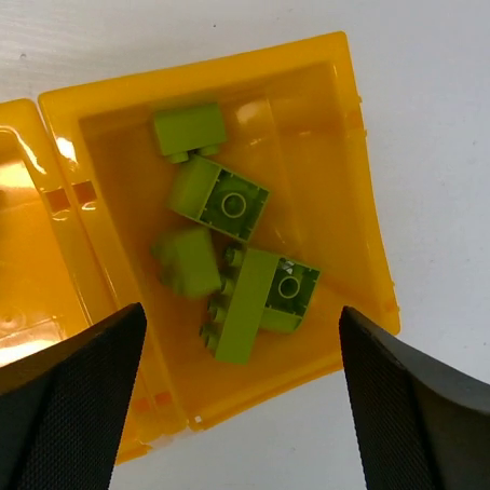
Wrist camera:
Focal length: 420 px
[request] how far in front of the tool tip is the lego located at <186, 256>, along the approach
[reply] approx. 5.4 centimetres
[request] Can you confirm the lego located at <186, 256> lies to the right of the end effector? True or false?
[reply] false
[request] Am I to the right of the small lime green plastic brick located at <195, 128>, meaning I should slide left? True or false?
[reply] true
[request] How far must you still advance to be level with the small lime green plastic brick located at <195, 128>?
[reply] approx. 9.0 centimetres
